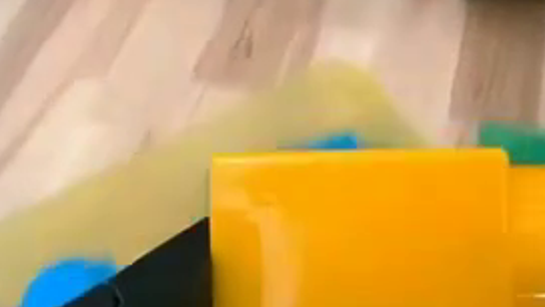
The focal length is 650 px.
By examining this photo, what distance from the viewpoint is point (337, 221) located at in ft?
0.270

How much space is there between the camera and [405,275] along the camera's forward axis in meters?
0.080

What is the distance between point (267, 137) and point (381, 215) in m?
0.184

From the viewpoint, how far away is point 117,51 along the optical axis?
0.362 metres

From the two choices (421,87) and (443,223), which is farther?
(421,87)

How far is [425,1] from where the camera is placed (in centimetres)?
35.1

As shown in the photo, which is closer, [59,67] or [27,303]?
[27,303]

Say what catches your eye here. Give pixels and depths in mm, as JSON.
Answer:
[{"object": "yellow brick", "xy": [393, 291], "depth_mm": 80}, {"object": "yellow tray", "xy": [165, 197], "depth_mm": 260}]

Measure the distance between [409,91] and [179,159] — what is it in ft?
0.407

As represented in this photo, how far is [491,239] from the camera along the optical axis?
7.9 cm

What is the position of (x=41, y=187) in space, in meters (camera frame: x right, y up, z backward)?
(-0.105, -0.015, -0.321)

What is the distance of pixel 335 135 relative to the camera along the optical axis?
0.263 metres

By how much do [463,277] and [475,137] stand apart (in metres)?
0.234

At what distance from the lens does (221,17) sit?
0.366 meters

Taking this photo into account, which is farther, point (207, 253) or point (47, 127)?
point (47, 127)

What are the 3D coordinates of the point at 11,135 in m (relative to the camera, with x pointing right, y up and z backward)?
(-0.125, 0.009, -0.340)

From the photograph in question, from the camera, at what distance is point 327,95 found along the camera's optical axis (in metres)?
0.258

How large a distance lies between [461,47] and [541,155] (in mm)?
96
